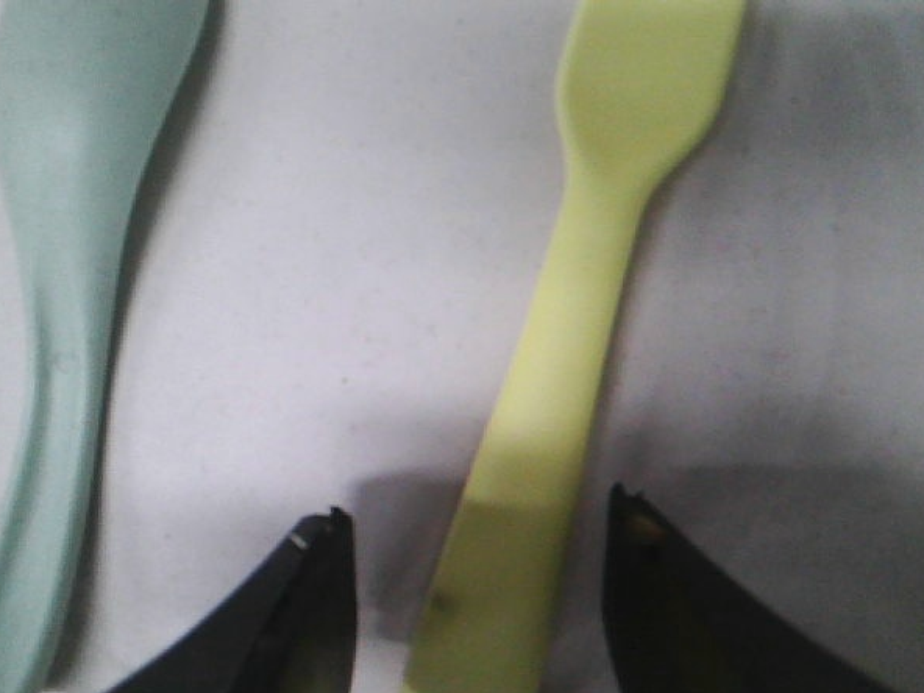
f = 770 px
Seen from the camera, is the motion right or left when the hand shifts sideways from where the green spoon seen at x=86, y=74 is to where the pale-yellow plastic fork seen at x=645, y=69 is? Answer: right
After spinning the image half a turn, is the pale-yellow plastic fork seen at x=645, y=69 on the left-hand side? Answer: yes
